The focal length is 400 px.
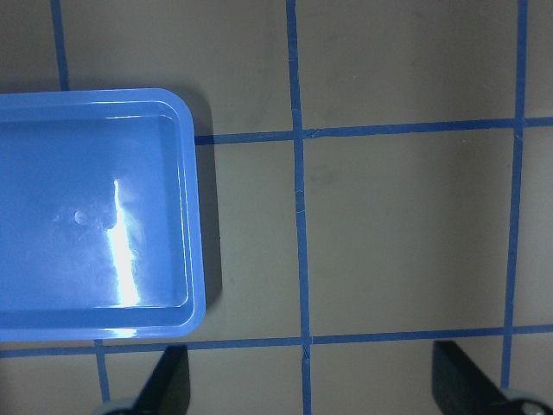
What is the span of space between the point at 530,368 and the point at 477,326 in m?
0.09

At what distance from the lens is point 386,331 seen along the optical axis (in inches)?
18.72

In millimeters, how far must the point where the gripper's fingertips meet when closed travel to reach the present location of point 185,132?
299

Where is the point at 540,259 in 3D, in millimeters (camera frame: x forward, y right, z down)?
(459, 300, 60)

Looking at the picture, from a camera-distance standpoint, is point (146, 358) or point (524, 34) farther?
point (146, 358)

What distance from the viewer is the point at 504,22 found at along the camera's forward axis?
0.41 m

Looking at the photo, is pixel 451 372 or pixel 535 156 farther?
pixel 535 156

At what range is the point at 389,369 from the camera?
0.48 meters

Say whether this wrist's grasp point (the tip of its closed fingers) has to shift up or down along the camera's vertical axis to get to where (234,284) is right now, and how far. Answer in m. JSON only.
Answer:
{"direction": "down", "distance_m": 0.032}

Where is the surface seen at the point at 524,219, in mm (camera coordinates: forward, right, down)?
(450, 276, 13)

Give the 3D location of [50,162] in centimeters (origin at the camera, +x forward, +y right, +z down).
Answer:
(43.9, -24.9, -5.0)

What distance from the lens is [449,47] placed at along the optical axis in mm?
418

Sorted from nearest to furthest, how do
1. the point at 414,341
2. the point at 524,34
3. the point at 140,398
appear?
the point at 140,398
the point at 524,34
the point at 414,341

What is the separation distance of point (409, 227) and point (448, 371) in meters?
0.34

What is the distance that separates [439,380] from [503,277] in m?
0.38

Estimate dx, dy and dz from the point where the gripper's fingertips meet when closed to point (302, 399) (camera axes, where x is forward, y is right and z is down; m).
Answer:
(0.332, 0.018, 0.177)

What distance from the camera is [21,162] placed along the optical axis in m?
0.44

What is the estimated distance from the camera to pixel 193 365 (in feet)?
1.59

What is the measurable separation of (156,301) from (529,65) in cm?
48.3

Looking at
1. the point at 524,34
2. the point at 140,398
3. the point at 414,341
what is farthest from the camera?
the point at 414,341

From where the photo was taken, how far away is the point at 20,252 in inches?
18.01

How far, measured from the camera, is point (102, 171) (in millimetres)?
441

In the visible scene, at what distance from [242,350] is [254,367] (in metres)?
0.03

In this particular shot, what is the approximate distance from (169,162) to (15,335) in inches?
10.19

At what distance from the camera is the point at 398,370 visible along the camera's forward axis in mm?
485

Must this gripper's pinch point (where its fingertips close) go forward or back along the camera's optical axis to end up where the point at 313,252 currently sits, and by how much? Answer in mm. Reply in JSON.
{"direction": "forward", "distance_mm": 298}
